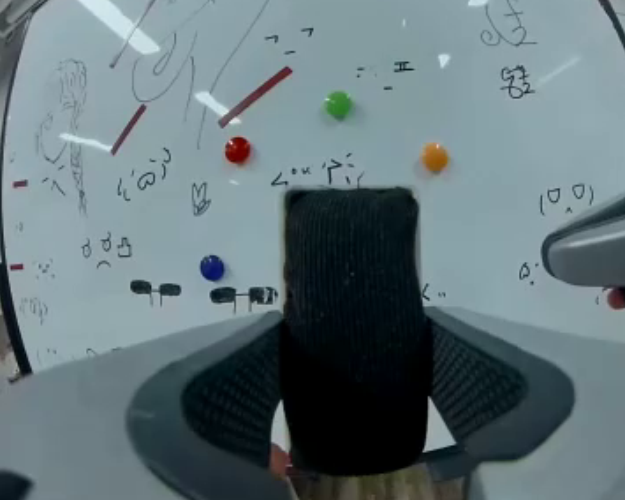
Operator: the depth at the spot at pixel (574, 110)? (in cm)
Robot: 21.2 cm
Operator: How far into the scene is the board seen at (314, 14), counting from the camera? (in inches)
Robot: 9.7 in
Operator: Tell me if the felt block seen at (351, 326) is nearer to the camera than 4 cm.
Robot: no
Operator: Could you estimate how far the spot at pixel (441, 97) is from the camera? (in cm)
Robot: 24.2 cm
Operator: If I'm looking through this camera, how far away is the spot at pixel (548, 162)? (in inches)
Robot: 9.2 in
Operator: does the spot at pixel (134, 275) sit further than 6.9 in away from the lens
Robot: yes
